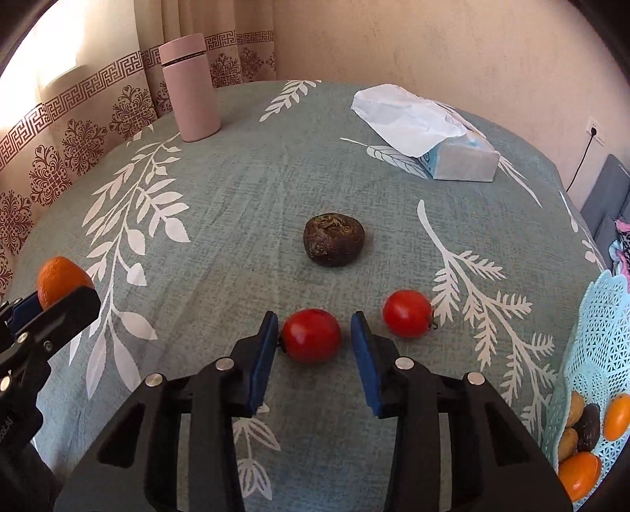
Prompt: depth from camera for the surface at (389, 99)
Use a full sentence.
Response: The z-distance from the camera to the surface at (389, 99) is 20.9 centimeters.

Prompt: Compute the depth of the red tomato at (312, 335) in camera coordinates. Use a full sentence.
Response: The depth of the red tomato at (312, 335) is 10.8 centimeters.

Prompt: in the picture how much farther away the tissue pack at (425, 132) is than the dark wrinkled fruit at (334, 239)
Use a full sentence.
Response: The camera's distance to the tissue pack at (425, 132) is greater than its distance to the dark wrinkled fruit at (334, 239) by 4.3 centimeters.

Prompt: Looking at this photo, what's the depth of the surface at (419, 360)? Use a full sentence.
Response: The depth of the surface at (419, 360) is 11.6 centimeters.

Prompt: Please report the distance between the lens and the surface at (499, 381). Use a full sentence.
Response: The surface at (499, 381) appears at a camera distance of 10.0 centimeters.

Prompt: Looking at this photo, what's the depth of the surface at (152, 177)? Use a full sentence.
Response: Relative to the camera, the surface at (152, 177) sits at a depth of 23.2 centimeters.

Prompt: If I'm looking through this camera, how far away is the surface at (263, 421)? Use a full sentence.
Response: Judging by eye, the surface at (263, 421) is 10.0 centimeters from the camera.

Prompt: Distance, the red tomato at (312, 335) to the surface at (503, 204)? Use a full sentence.
Response: The segment joining the red tomato at (312, 335) and the surface at (503, 204) has a length of 23.8 centimeters.

